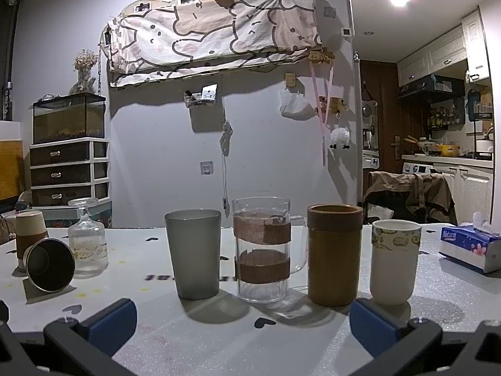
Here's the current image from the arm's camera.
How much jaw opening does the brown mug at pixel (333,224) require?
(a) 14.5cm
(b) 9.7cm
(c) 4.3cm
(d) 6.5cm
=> (d) 6.5cm
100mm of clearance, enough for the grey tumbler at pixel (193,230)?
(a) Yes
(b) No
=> (a) Yes
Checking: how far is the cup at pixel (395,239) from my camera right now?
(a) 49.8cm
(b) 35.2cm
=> (b) 35.2cm
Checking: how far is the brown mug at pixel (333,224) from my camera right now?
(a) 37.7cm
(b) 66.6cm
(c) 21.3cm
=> (a) 37.7cm
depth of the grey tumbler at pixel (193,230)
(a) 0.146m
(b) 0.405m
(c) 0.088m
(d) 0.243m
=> (b) 0.405m
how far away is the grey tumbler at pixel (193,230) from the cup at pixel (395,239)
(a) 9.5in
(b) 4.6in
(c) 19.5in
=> (a) 9.5in
